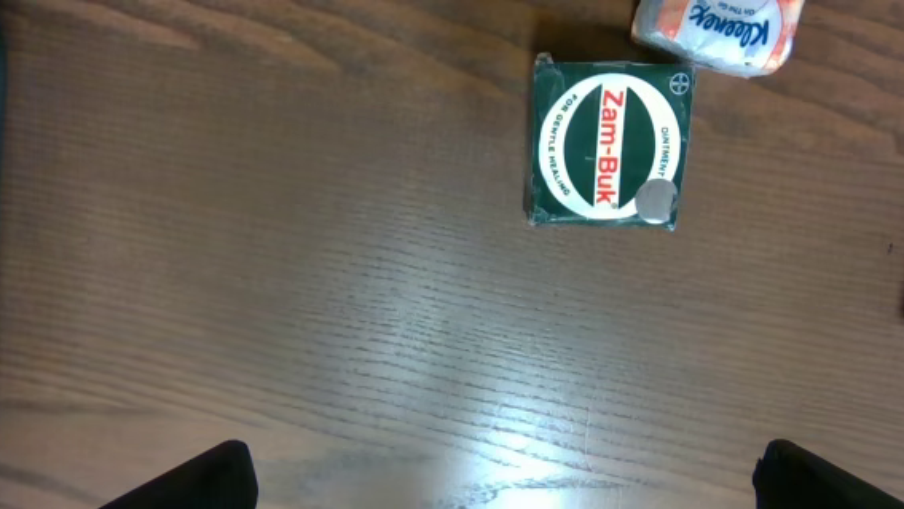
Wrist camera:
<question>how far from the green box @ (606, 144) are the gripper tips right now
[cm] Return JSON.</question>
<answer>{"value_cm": 14.6}</answer>
